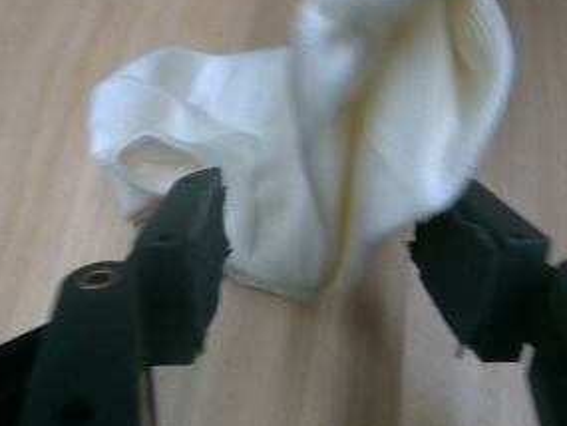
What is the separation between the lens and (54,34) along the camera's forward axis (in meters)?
0.201

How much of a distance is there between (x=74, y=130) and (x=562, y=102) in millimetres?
188

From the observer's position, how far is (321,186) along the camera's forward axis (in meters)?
0.093

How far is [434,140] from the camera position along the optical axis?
0.261 feet

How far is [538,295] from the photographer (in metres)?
0.074

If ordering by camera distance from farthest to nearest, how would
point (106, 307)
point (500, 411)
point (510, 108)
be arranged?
point (510, 108)
point (500, 411)
point (106, 307)

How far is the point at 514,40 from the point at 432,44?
0.399 ft

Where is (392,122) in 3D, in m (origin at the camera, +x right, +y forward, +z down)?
(0.021, 0.082, -0.017)

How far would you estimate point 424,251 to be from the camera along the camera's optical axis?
0.099 m

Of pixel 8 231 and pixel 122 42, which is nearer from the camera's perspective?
pixel 8 231

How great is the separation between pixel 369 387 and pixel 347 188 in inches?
2.52

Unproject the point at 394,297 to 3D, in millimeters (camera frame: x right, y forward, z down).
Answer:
(35, 133, 26)

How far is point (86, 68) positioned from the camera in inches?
7.47

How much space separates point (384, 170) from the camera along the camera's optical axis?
0.085 meters

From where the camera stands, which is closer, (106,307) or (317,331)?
(106,307)

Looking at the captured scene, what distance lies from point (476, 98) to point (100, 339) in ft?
0.240

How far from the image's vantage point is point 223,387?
5.00 inches

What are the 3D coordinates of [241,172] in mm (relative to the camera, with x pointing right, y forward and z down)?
(-13, 132, -12)

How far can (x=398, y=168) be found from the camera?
83 mm

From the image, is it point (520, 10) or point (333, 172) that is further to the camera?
point (520, 10)

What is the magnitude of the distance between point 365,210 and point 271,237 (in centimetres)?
4.2

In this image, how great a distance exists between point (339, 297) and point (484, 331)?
0.060 meters

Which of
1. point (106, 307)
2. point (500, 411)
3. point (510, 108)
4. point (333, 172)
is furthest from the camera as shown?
point (510, 108)
